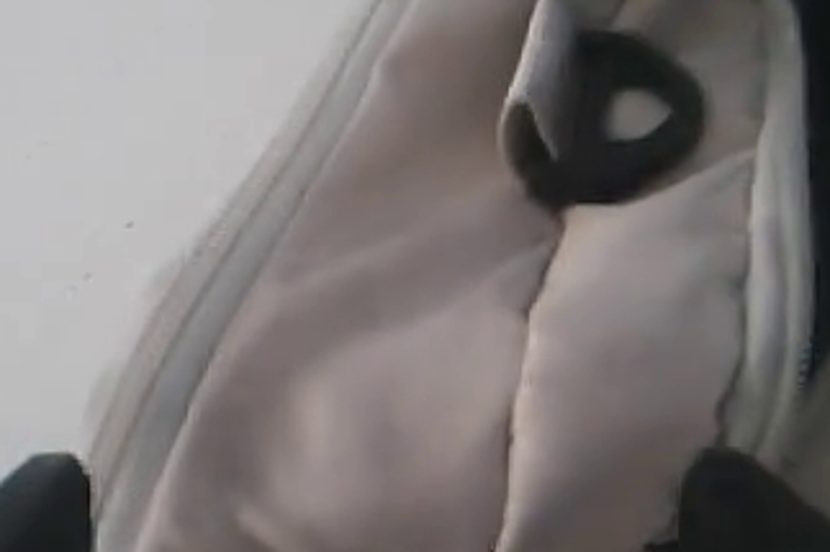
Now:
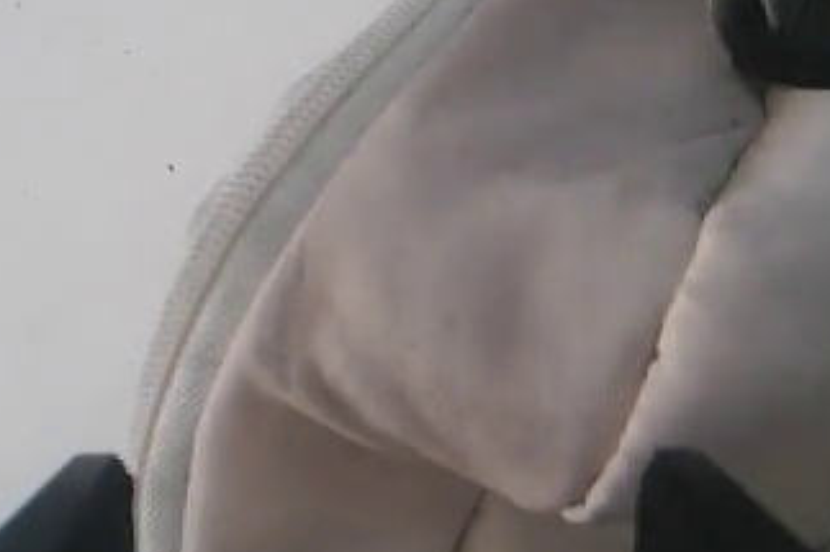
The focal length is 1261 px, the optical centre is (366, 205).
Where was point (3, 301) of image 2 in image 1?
out of view
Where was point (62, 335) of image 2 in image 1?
out of view
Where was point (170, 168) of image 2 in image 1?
out of view
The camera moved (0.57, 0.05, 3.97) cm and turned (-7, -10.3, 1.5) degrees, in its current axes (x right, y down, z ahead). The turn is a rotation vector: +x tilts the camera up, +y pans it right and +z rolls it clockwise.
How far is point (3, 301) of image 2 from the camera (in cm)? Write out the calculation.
Same point in image 1: out of view, so can't triangulate
Estimated depth ≈ 42.3 cm
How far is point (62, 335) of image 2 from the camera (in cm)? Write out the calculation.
Same point in image 1: out of view, so can't triangulate
Estimated depth ≈ 40.6 cm
